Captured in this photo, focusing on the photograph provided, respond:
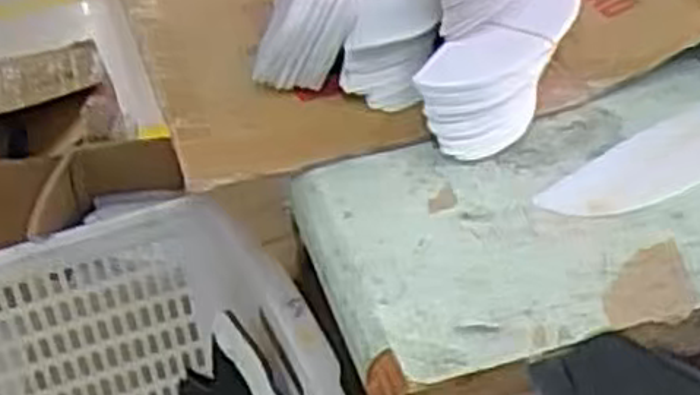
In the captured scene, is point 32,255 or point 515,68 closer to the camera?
point 515,68

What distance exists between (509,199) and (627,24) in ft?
0.836

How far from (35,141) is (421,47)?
1.122m

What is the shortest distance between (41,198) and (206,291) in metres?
0.670

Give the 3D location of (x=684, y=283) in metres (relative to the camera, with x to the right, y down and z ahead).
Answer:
(0.209, 0.054, 0.628)

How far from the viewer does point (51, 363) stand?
1.031 meters

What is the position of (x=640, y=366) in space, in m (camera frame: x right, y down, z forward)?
(0.101, 0.058, 0.349)

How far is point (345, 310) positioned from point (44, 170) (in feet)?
3.487

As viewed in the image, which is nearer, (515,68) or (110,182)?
(515,68)

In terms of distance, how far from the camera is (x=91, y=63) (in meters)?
1.887

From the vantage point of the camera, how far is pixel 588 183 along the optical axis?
726mm

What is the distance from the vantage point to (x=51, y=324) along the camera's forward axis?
101.1cm

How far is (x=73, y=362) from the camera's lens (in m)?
1.039

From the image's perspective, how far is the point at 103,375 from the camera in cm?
105.7

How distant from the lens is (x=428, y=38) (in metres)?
0.816

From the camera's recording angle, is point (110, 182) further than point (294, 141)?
Yes

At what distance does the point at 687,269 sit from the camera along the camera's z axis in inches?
25.20

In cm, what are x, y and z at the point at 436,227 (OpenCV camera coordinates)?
(6.0, 2.1, 70.5)

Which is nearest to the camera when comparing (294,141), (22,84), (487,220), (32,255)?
(487,220)

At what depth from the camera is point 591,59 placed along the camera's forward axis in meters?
0.859

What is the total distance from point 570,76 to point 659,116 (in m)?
0.089

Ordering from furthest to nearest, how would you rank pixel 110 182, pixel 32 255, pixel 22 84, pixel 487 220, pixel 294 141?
pixel 22 84
pixel 110 182
pixel 32 255
pixel 294 141
pixel 487 220

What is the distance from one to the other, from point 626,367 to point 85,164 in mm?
1320
